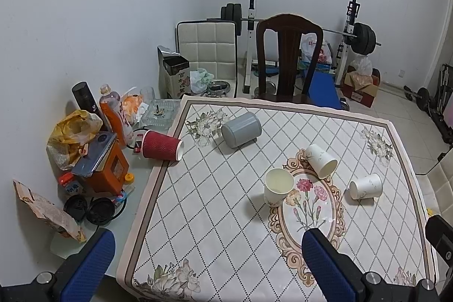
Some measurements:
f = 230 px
If the image were mirrored left-to-right, which side would the cream paper cup at (277, 186) be on relative to the red ribbed cup at (163, 145), right or left?
left

In a top-to-bottom list of what's in the photo, would the cream paper cup at (277, 186) be placed after the grey cup at (241, 130)?
yes

Which sideways nudge to the cream paper cup at (277, 186) is the risky one with the red ribbed cup at (163, 145) nearby, left or right from the camera's view?
left

